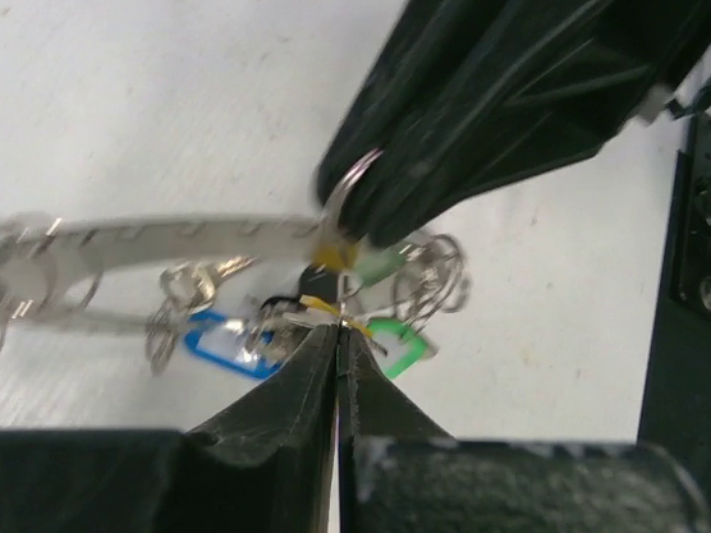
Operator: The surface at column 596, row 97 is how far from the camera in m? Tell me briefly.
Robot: The surface at column 596, row 97 is at a depth of 0.133 m.
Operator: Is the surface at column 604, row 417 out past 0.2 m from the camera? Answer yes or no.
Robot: Yes.
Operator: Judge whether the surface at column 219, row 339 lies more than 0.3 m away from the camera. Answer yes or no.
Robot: No.
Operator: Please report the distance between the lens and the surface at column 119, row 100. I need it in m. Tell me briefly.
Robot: The distance from the camera to the surface at column 119, row 100 is 0.268 m.
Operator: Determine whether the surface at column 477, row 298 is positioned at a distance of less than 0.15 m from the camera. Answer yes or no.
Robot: No.
